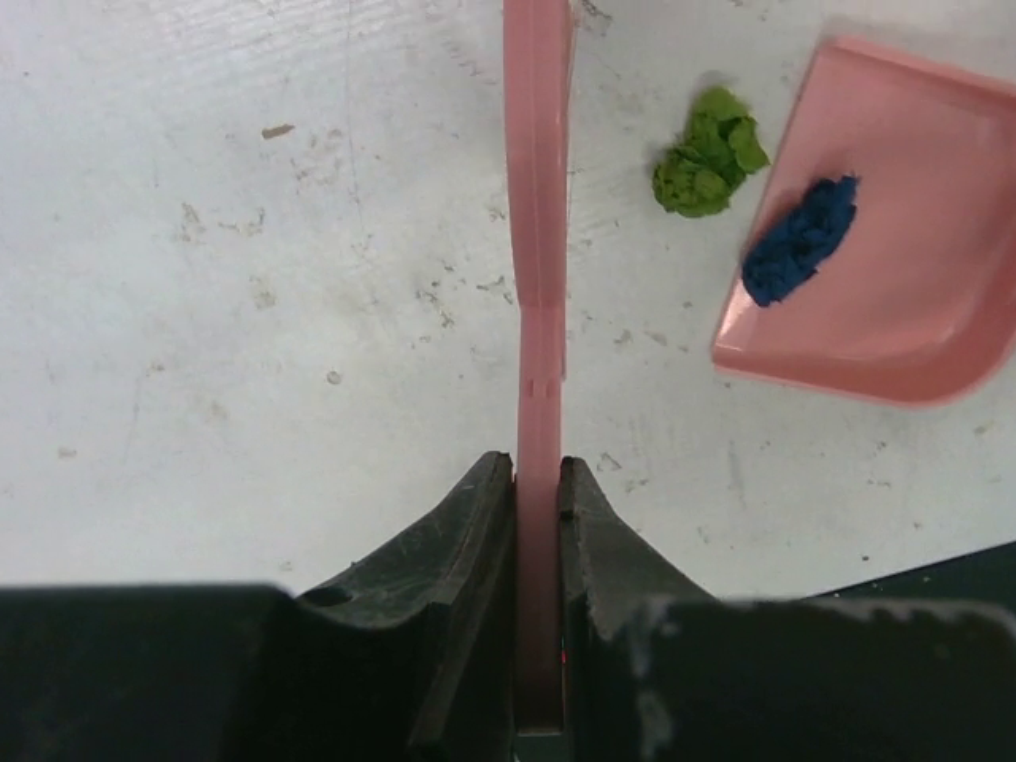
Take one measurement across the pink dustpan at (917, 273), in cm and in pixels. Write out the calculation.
Physical size ≈ 15.1 cm
Edges: (881, 401), (975, 75)
Size in pixels = √((975 − 881)² + (401 − 75)²) = 339 px
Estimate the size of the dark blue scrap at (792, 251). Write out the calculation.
Physical size ≈ 6.2 cm
Edges: (750, 295), (856, 185)
Size in pixels = √((856 − 750)² + (295 − 185)²) = 153 px
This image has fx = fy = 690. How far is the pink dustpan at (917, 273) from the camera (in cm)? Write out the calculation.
Depth = focal length × physical size ÷ size in pixels = 690 × 15.1 ÷ 339 = 30.7 cm
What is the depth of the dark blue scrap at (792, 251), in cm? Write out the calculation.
Depth = focal length × physical size ÷ size in pixels = 690 × 6.2 ÷ 153 = 28.0 cm
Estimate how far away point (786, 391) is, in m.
0.345
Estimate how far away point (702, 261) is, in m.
0.304
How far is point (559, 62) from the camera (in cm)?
11.4
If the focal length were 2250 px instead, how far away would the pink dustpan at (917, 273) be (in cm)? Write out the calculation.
Depth = focal length × physical size ÷ size in pixels = 2250 × 15.1 ÷ 339 = 100.2 cm
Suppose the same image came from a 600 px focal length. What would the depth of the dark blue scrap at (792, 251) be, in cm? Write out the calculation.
Depth = focal length × physical size ÷ size in pixels = 600 × 6.2 ÷ 153 = 24.3 cm
